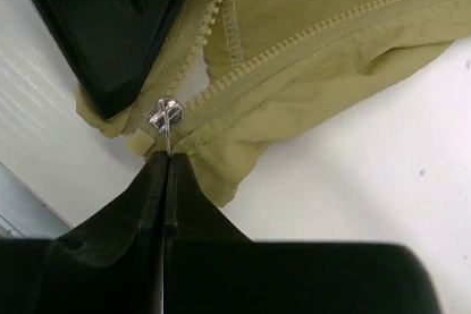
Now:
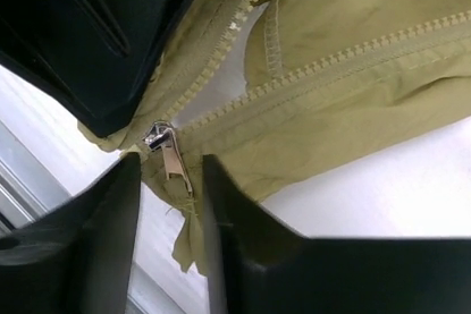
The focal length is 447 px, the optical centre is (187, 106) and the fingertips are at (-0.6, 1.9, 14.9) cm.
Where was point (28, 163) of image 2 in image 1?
out of view
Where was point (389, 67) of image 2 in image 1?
[349, 42]
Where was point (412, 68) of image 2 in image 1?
[366, 42]
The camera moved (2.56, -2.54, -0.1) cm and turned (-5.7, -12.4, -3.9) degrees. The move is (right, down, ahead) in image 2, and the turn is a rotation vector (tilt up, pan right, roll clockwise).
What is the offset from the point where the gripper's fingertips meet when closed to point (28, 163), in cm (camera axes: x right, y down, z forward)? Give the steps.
In image 1: out of view, so can't triangulate
Depth by eye ≈ 20.4 cm
Right of the camera = (x - centre x) · depth / focal length = (28 - 187) · 20.4 / 447 = -7.3 cm
Down from the camera = (y - centre y) · depth / focal length = (163 - 106) · 20.4 / 447 = 2.6 cm
From the fingertips = (right, down, depth) - fingertips = (-7.3, 2.6, 20.4) - (-0.6, 1.9, 14.9) = (-6.7, 0.7, 5.5) cm
Is that point where the fingertips would close? no
